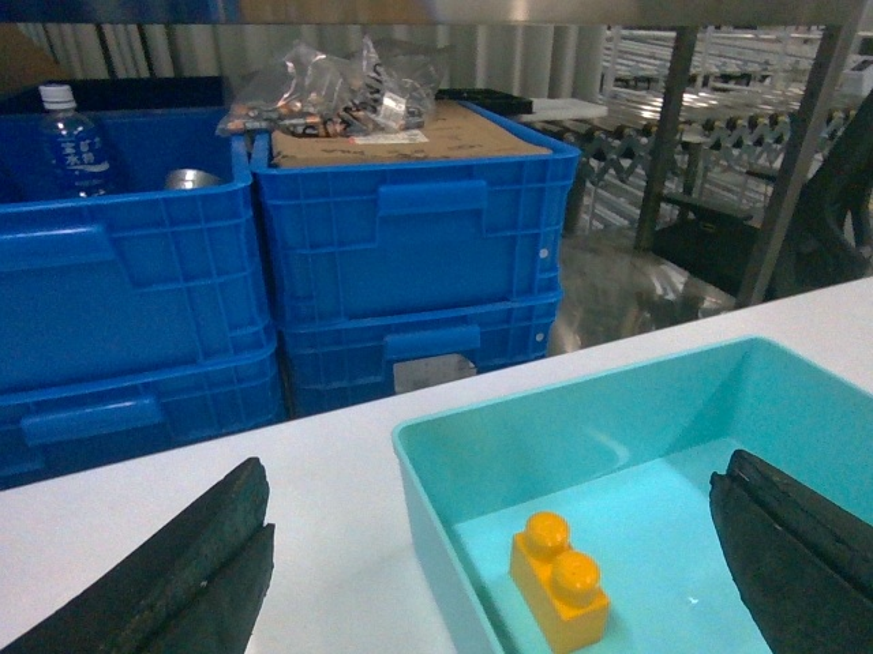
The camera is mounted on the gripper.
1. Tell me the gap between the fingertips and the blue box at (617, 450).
0.363 meters
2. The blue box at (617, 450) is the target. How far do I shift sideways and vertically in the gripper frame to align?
right: 0.125 meters / down: 0.226 meters
